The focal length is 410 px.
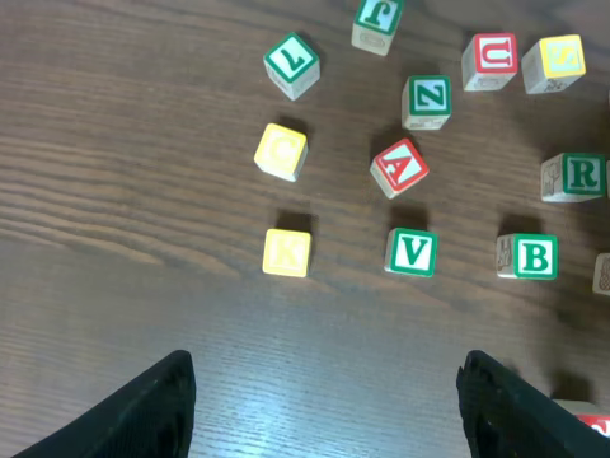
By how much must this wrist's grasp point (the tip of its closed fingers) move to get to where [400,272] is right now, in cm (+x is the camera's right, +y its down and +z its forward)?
(6.3, -0.3, 18.8)

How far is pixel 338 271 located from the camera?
1.019 feet

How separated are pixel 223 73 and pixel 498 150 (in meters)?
0.224

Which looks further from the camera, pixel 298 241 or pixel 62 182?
pixel 62 182

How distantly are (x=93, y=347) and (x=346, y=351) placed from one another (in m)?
0.190

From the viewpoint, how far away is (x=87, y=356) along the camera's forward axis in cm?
31.6

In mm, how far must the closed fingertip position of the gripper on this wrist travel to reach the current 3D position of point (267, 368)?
225

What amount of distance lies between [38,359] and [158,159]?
17.5cm

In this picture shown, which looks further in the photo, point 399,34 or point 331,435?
point 399,34

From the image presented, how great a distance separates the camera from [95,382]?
31.4 centimetres

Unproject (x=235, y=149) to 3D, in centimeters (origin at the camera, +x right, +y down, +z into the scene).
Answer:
(-5.3, -6.2, 32.3)

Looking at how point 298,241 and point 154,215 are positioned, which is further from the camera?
point 154,215

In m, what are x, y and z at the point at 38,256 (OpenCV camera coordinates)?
(-0.205, 0.021, 0.325)

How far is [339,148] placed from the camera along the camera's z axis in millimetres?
319

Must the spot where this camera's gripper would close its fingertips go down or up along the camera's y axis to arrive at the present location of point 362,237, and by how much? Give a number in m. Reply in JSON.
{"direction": "up", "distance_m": 0.028}

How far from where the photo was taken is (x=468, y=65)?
305 mm

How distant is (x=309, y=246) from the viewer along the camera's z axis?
28.5 cm

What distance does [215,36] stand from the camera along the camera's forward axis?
1.091ft

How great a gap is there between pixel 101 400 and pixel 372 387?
203 mm

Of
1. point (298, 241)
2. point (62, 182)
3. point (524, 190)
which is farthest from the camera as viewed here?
point (62, 182)

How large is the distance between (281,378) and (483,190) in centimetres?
20.8

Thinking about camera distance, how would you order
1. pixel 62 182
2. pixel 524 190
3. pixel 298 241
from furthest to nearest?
pixel 62 182, pixel 524 190, pixel 298 241

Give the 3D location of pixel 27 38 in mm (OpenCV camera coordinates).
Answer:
(-225, -154, 342)

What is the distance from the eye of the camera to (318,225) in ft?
1.031

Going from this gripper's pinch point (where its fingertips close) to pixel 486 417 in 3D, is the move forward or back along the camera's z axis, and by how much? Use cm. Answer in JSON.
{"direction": "back", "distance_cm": 2.2}

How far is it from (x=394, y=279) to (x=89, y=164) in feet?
0.828

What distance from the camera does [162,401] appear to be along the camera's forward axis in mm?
82
